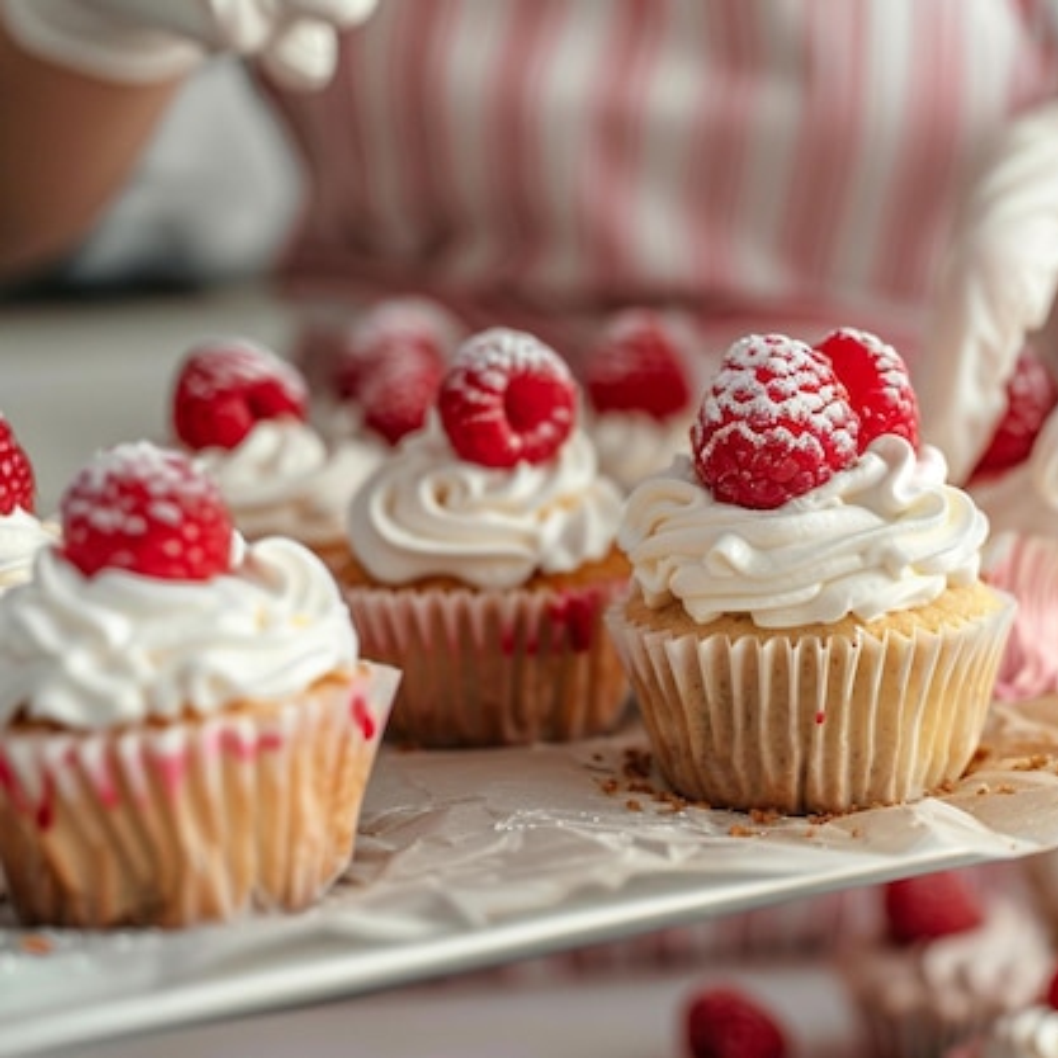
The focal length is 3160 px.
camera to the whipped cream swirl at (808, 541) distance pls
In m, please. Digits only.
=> 0.552
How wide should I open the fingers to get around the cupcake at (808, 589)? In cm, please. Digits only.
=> 6.9
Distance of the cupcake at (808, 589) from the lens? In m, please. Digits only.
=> 0.552
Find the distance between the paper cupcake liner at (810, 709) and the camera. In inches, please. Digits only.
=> 22.1
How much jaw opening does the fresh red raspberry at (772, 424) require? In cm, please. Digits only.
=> 2.8
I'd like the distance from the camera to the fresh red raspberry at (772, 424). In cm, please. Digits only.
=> 54.4
